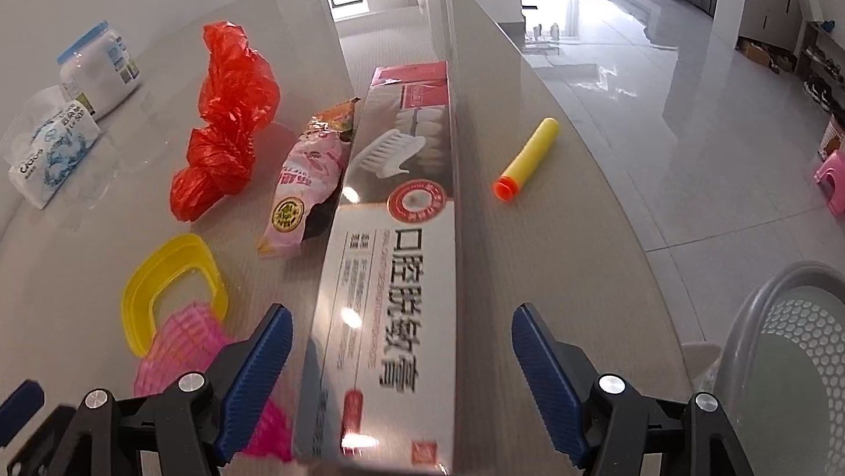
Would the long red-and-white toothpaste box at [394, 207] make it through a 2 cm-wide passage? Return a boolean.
false
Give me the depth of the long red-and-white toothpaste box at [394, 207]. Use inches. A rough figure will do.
6
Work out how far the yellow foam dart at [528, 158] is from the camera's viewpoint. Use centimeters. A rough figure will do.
19
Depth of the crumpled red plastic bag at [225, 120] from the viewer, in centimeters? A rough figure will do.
21
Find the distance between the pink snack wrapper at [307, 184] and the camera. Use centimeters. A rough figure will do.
19
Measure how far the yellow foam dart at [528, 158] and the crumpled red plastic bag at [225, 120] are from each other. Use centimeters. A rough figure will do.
19
